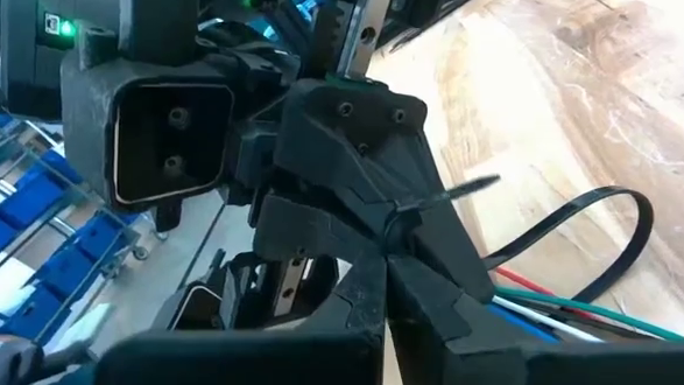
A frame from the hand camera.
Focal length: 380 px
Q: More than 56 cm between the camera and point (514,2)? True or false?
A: False.
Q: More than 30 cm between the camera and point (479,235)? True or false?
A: False.
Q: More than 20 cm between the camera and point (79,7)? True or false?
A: False.
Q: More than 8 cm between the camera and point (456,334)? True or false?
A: False.
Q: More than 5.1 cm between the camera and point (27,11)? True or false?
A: True.
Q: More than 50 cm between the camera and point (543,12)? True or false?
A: False.
